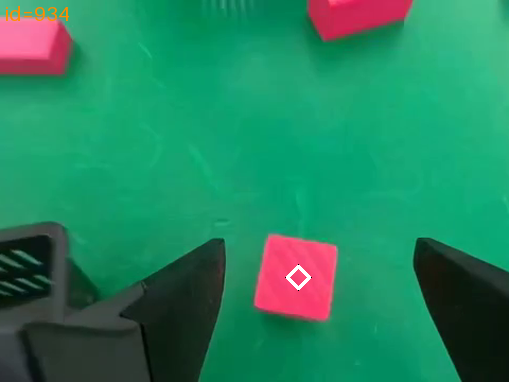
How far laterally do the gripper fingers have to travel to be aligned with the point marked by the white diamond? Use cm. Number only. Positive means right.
-0.7
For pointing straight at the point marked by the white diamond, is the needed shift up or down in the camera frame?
down
